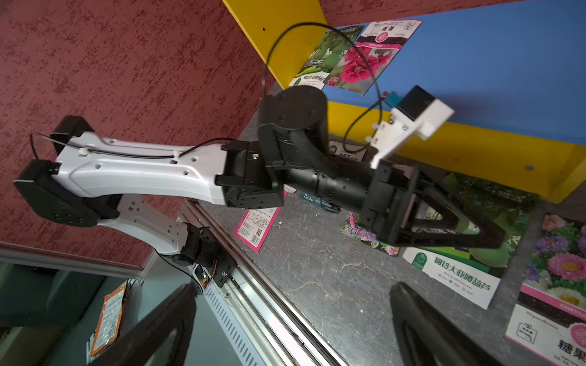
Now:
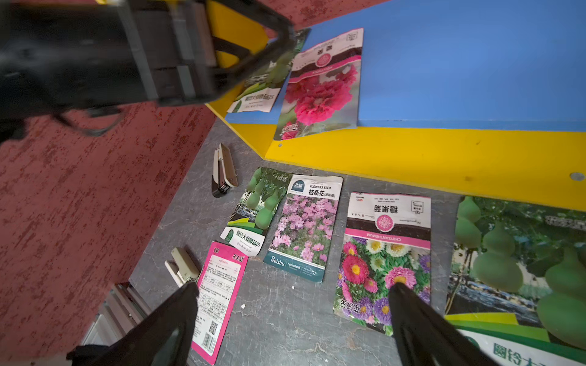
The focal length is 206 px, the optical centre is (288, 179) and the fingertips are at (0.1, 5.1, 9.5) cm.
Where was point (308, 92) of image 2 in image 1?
[358, 58]
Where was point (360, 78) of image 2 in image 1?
[388, 64]
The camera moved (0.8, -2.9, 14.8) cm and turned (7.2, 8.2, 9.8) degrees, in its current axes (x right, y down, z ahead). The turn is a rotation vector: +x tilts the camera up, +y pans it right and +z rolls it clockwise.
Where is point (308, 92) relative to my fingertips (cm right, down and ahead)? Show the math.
Same point in image 1: (358, 58)
Lens distortion: small, but non-square pixels can throw off triangulation
Depth by eye: about 29.2 cm
Right of the camera: about 2.8 cm
Down from the camera: about -11.5 cm
From the fingertips = (right, down, depth) - fingertips = (2.8, -11.5, 29.2) - (0.1, 5.1, 9.5) = (2.7, -16.6, 19.7) cm
Is that point where the fingertips would close? no
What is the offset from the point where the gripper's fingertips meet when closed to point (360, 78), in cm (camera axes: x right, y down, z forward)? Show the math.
Same point in image 1: (388, 64)
Lens distortion: small, but non-square pixels can throw off triangulation
Depth by eye: about 25.8 cm
Right of the camera: about 9.0 cm
Down from the camera: about -11.8 cm
From the fingertips = (right, down, depth) - fingertips = (9.0, -11.8, 25.8) - (0.1, 5.1, 9.5) = (8.9, -16.9, 16.3) cm
Is that point where the fingertips would close? no
